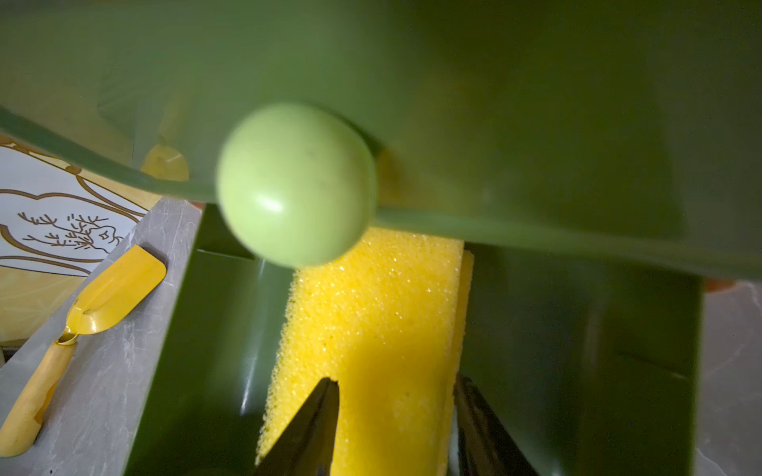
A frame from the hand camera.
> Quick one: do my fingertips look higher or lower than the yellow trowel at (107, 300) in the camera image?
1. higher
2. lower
2
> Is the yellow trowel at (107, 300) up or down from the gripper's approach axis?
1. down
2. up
1
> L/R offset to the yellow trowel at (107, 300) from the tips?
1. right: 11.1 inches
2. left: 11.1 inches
2
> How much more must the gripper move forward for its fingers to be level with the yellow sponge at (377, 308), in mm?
16 millimeters
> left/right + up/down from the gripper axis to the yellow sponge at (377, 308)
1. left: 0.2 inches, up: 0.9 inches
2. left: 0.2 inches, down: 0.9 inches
1
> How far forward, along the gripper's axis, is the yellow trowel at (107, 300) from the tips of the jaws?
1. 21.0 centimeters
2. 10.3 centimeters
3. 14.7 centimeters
3
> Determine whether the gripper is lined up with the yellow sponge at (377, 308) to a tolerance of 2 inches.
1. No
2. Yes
2
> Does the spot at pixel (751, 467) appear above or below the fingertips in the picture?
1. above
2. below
2
